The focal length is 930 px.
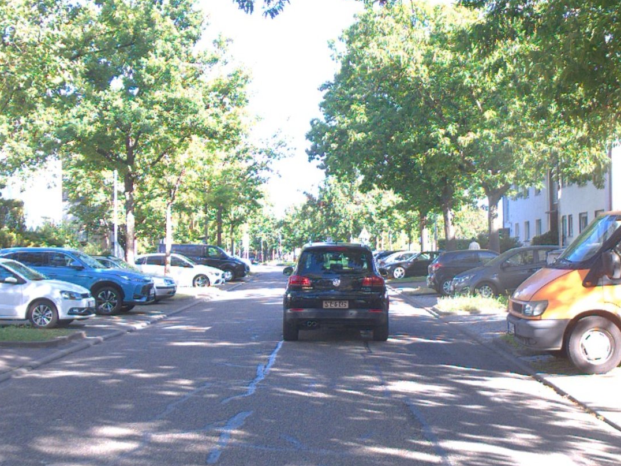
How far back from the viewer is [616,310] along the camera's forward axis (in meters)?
11.4

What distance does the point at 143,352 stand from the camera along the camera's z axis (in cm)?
1526

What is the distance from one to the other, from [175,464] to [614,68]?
1093 centimetres

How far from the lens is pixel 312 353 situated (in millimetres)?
14176

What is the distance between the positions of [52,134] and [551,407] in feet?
71.1

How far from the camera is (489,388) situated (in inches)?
416

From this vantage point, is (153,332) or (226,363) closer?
(226,363)

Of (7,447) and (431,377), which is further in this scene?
(431,377)

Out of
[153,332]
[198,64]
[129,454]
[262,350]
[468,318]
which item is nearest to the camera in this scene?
[129,454]

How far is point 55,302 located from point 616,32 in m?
12.3

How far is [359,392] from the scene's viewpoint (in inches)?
405

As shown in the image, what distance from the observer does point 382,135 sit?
122ft

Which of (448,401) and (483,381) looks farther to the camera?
(483,381)

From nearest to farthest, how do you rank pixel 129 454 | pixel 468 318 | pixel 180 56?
pixel 129 454, pixel 468 318, pixel 180 56

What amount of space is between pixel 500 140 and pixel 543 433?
1858 centimetres

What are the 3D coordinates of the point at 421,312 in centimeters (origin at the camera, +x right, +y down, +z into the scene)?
(291, 199, 2429)

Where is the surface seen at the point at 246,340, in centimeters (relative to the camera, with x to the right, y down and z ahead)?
(-112, 181, 1644)

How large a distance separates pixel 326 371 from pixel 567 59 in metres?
6.16

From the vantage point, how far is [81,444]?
781 cm

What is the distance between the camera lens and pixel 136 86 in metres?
30.6

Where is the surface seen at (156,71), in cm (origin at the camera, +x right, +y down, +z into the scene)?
(-450, -452, 2771)

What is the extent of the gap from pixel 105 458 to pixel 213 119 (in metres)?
23.1

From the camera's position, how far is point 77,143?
31131 millimetres
